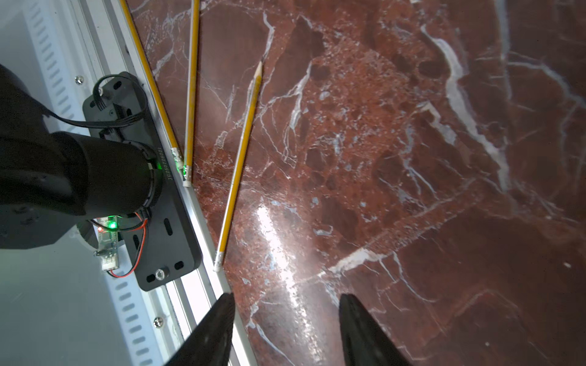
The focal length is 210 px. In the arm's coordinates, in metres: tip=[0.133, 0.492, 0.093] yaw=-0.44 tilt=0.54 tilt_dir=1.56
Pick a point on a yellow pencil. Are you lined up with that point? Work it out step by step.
Yellow pencil: at (241, 155)
Spot straight below the gripper: (310, 251)
Error right in the image ~ -0.062 m
Error up in the image ~ 0.076 m
Image right, in the arm's axes = (cos(yaw), sin(yaw)) = (cos(-0.44), sin(-0.44)) = (0.905, -0.426)
Image up, in the arm's axes = (-sin(yaw), cos(yaw)) = (0.426, 0.905)
Move = error right * image right + error up * image up = -0.062 * (0.905, -0.426) + 0.076 * (0.426, 0.905) = (-0.024, 0.095) m
Target = tip + move = (0.133, 0.492) + (-0.024, 0.095) = (0.109, 0.587) m
Length of the move = sqrt((-0.024)**2 + 0.095**2) = 0.098 m
Lined up (within 0.02 m)? 0.098 >= 0.02, so no
